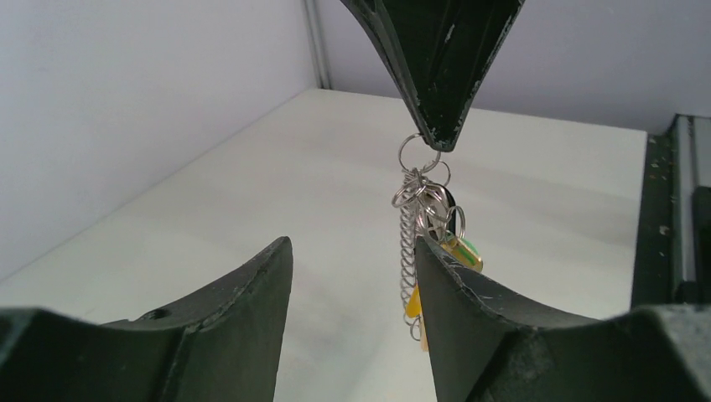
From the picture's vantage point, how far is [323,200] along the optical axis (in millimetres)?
539

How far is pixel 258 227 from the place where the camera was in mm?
510

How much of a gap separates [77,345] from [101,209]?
0.658 metres

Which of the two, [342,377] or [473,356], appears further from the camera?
[342,377]

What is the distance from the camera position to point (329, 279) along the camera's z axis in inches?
16.54

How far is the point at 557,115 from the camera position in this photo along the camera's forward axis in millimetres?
687

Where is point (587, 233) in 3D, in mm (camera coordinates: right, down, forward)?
(270, 35, 424)

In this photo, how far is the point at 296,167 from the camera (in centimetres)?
62.0

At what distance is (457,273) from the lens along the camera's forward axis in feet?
0.336

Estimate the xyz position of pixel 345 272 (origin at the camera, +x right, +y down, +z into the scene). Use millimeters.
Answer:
(-16, 81, 425)

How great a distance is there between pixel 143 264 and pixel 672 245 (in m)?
0.643

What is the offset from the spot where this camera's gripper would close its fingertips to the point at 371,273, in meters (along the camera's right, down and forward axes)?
(0.017, 0.063, 0.270)

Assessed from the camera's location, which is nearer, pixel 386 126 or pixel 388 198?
pixel 388 198

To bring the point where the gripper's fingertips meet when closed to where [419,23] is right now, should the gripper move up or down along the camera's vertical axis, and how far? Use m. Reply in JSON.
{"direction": "up", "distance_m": 0.093}

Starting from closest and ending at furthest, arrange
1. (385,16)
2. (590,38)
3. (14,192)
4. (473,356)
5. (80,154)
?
(473,356)
(385,16)
(14,192)
(80,154)
(590,38)

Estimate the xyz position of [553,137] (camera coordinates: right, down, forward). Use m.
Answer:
(0.320, -0.109, 0.590)

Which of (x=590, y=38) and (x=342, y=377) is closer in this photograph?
(x=342, y=377)

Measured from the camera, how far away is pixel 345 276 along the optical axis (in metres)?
0.420

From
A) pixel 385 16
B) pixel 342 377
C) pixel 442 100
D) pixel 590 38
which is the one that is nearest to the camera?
pixel 385 16

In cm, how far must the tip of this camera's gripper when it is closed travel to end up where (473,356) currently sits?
8.0

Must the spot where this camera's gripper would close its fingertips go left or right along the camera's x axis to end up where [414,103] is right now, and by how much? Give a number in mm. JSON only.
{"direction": "right", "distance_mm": 29}

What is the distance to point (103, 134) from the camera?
1.805 ft

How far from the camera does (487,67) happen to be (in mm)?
164

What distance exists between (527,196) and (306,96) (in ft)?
1.891

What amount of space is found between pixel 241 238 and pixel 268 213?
2.21 inches

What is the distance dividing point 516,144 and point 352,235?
0.322 m

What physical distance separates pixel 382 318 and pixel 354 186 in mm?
238
